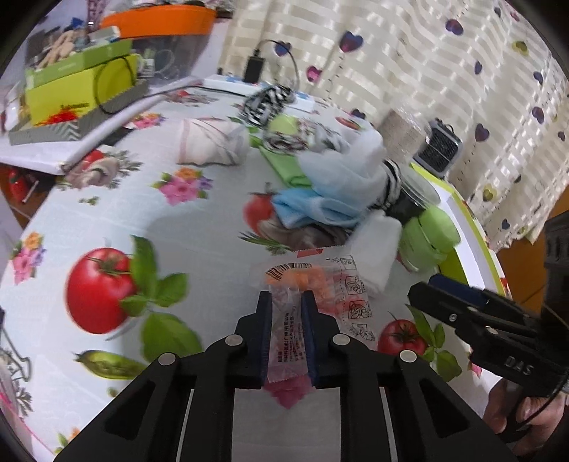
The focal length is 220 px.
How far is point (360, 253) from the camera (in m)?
0.168
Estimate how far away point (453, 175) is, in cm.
58.6
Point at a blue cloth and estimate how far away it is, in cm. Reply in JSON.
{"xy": [299, 207], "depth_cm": 17.2}
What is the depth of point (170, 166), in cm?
19.9
